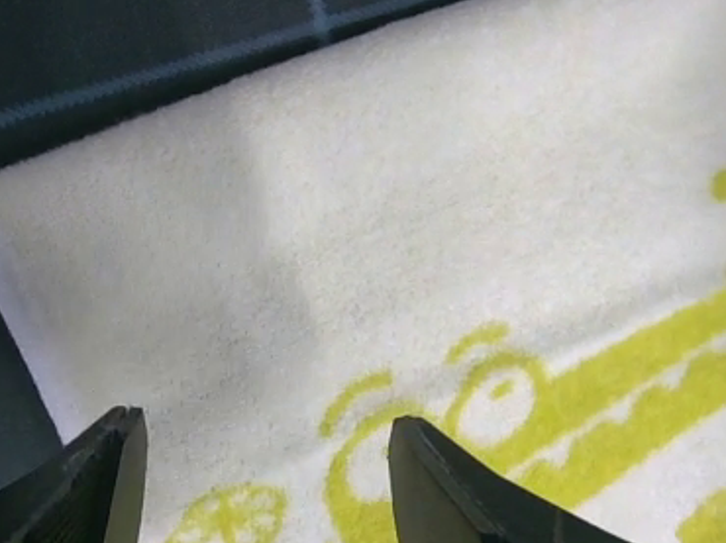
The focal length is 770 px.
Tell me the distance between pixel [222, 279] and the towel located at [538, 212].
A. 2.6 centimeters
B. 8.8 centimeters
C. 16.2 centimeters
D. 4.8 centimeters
B.
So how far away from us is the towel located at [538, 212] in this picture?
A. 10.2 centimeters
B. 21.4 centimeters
B.
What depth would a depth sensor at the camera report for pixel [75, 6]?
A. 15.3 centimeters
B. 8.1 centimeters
A.
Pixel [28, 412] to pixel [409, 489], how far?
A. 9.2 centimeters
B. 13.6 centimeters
A.
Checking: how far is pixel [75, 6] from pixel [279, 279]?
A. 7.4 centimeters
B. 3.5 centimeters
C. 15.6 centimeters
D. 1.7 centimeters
A.
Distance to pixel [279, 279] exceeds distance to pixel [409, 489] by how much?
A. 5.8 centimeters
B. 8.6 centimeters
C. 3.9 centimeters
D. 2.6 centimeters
A.
